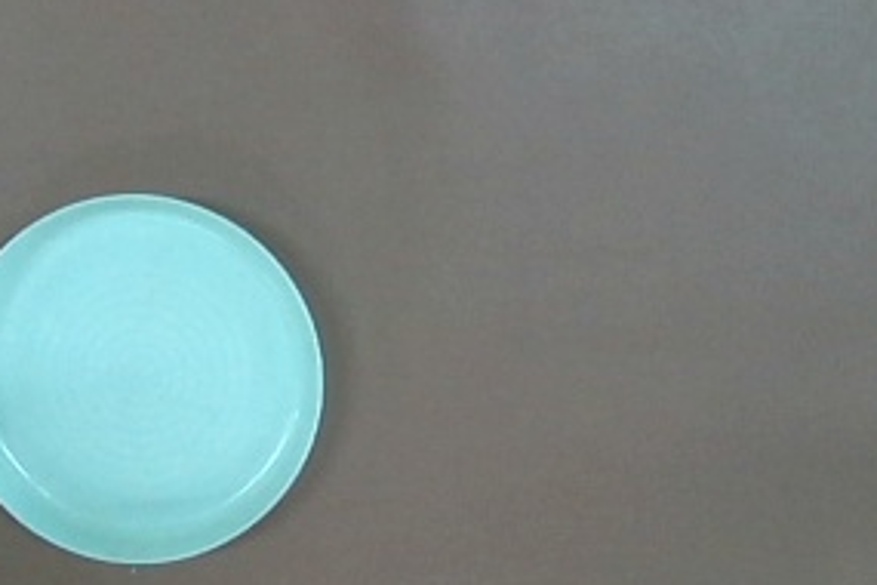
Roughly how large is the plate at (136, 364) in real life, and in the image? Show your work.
Real span ≈ 18.5 cm
Edge pixels: (4, 247), (265, 509)
Span in the image = sqrt((265 - 4)^2 + (509 - 247)^2) = 370 px
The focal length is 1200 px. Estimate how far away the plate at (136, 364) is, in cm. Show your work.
Distance from the camera = focal length * real span / span in the image = 1200 * 18.5 / 370 = 60.0 cm
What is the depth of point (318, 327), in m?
0.599
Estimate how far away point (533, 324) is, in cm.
59.6
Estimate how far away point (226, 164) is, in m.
0.593
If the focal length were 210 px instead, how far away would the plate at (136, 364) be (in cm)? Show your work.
Distance from the camera = focal length * real span / span in the image = 210 * 18.5 / 370 = 10.5 cm
